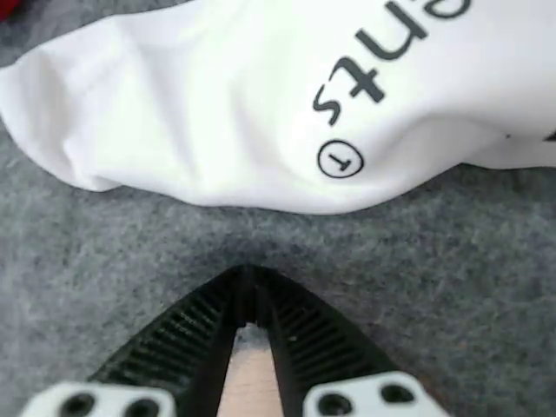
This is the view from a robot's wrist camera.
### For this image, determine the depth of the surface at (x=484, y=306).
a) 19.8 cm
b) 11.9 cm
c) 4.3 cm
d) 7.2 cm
b

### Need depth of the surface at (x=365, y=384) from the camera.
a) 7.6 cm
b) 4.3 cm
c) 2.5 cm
a

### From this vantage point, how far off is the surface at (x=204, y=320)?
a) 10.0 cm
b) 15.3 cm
a

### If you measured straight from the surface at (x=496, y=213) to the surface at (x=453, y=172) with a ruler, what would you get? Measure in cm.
1.7 cm.

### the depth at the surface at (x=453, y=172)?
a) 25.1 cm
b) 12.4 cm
b

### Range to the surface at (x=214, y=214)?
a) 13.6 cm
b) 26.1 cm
a

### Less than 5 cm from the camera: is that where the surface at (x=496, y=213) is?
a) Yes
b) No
b

